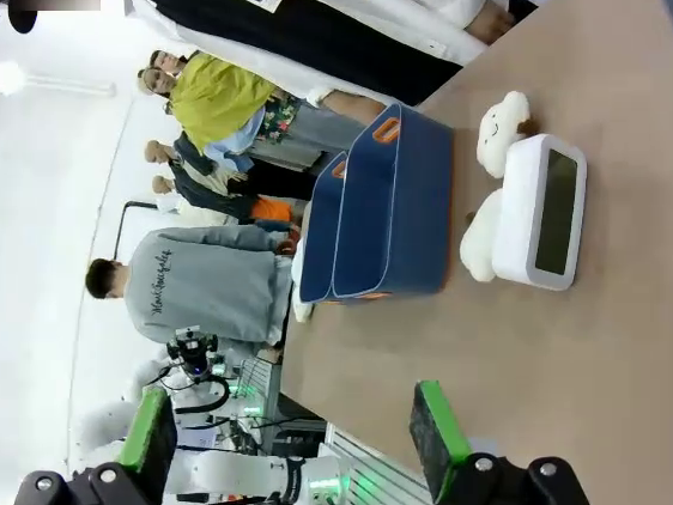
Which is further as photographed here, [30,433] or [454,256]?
[30,433]

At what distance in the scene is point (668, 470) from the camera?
0.225m

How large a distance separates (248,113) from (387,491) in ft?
6.316

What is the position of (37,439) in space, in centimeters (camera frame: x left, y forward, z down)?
(348.5, 385.8, 215.0)

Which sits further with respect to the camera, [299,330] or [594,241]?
[299,330]

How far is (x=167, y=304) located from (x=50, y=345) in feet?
12.247

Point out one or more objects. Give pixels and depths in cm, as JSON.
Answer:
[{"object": "baskets", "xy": [379, 211], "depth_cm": 75.9}]

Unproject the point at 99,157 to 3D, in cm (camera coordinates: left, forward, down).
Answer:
(285.8, 464.7, -118.6)

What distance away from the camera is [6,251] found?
4039 millimetres

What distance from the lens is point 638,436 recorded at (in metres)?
0.261

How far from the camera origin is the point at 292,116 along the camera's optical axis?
222.4cm

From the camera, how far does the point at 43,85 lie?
14.398ft

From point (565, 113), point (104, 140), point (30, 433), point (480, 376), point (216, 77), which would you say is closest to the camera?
point (565, 113)

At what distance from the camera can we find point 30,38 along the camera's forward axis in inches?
145.72

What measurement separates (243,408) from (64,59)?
4.663 m

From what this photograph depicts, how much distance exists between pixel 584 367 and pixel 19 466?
5.714 metres

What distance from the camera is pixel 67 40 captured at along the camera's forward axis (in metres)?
3.879

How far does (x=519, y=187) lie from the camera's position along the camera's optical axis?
366 mm
